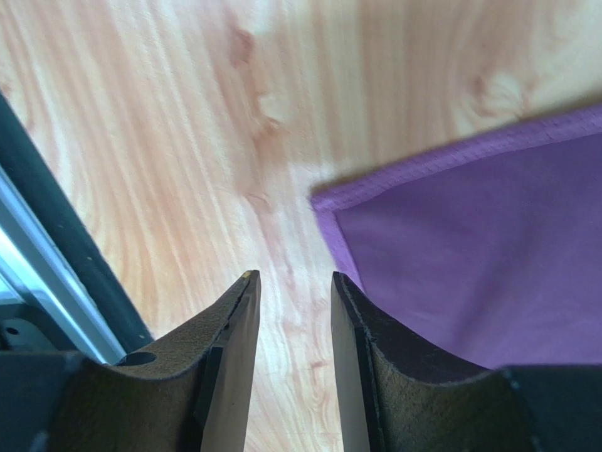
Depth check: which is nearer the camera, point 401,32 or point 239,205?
Point 401,32

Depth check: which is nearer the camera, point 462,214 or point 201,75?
Point 201,75

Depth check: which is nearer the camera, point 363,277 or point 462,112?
Point 462,112

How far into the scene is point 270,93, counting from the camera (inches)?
About 5.4 inches

